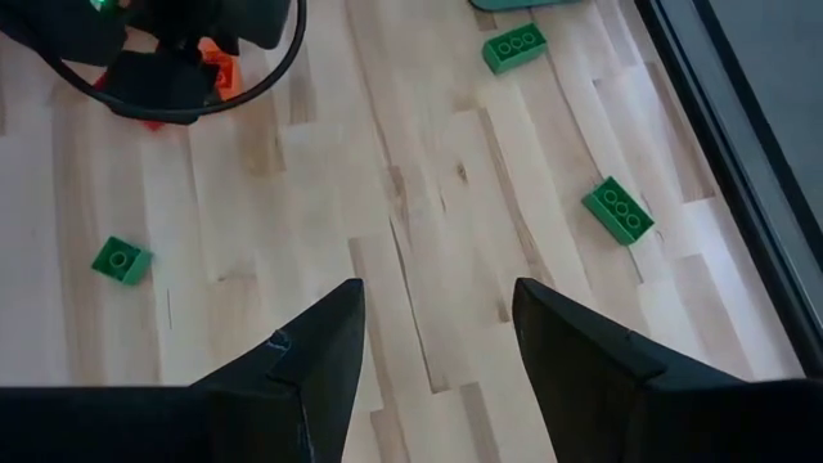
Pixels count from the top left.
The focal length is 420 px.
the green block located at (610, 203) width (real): 3.8 cm.
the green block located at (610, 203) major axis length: 6.3 cm.
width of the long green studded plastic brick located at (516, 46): 3.8 cm.
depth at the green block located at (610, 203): 41.3 cm.
